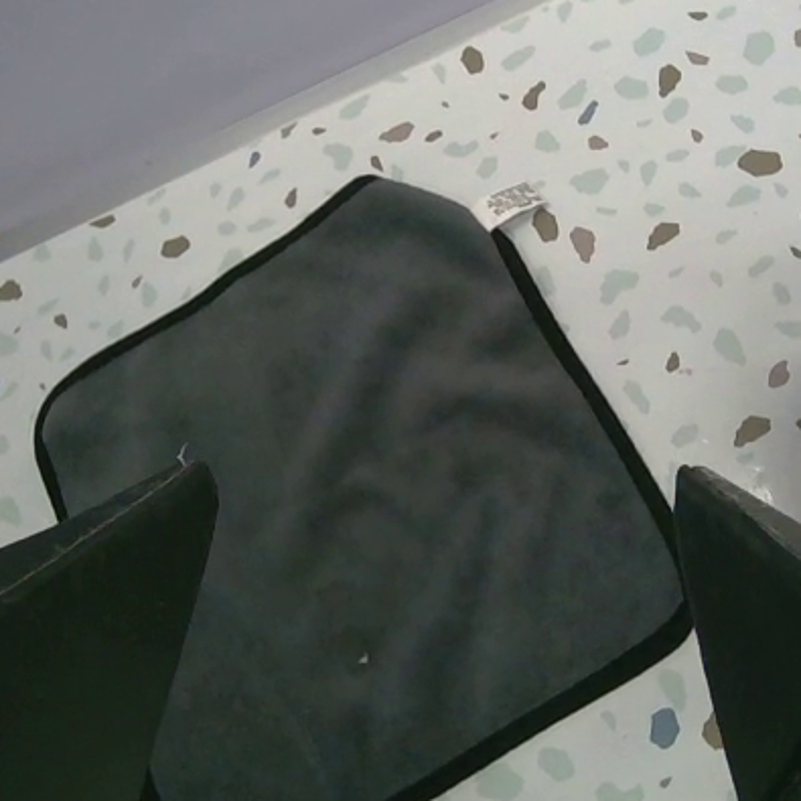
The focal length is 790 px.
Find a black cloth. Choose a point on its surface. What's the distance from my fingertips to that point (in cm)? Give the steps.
Where the fingertips would meet: at (441, 482), depth ≈ 14.8 cm
Black cloth: at (443, 566), depth ≈ 36.9 cm
Ahead = object depth - fingertip depth = 36.9 - 14.8 = 22.1 cm
Right of the fingertips ≈ -1.2 cm
Down from the fingertips ≈ 7.6 cm
Total distance = √(ahead² + right² + down²) = √(22.1² + (-1.2)² + 7.6²) = 23.4 cm
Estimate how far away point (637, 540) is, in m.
0.352
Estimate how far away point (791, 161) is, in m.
0.396
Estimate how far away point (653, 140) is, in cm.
41.7
